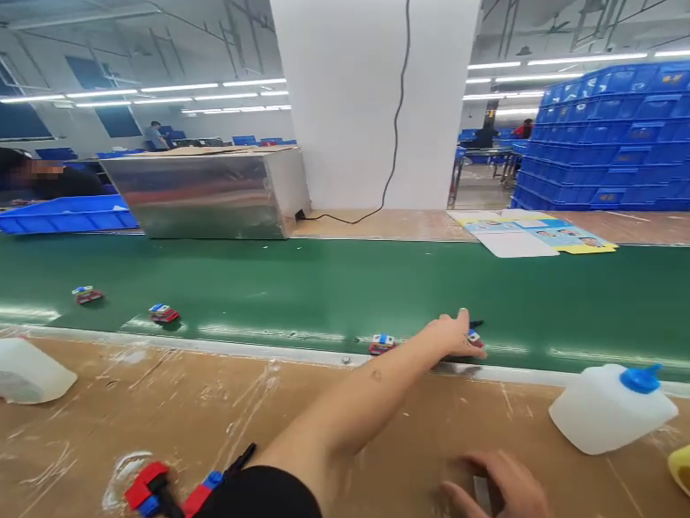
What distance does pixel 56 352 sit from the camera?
616mm

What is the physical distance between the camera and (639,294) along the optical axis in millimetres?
1233

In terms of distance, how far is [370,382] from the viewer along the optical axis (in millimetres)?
303

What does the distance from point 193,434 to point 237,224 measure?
2.791 feet

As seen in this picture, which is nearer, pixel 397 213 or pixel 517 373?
pixel 517 373

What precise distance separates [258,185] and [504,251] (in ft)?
2.913

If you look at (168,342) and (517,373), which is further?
(168,342)

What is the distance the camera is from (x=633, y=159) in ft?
3.557

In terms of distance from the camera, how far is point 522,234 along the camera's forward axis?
981 millimetres

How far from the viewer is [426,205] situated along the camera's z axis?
1.239m

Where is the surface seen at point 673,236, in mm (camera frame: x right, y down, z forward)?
(1224, -111, 965)

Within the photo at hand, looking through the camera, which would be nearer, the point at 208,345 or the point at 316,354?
the point at 316,354

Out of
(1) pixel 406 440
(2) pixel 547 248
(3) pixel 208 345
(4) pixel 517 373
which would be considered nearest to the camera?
(1) pixel 406 440

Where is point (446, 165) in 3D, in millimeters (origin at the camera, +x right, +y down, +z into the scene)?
(419, -513, 1098)

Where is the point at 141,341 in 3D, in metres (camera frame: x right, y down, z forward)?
(-0.435, 0.231, 0.618)

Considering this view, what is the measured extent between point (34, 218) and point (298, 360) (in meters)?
1.743

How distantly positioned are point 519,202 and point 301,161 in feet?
4.490

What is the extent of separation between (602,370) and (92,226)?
1.842 meters

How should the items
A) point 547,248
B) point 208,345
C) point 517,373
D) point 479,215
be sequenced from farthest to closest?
point 479,215 → point 547,248 → point 208,345 → point 517,373

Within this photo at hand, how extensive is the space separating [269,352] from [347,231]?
688 mm

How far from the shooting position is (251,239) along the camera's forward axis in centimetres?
111.7

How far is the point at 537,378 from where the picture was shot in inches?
17.94

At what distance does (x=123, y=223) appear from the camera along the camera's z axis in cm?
129.7
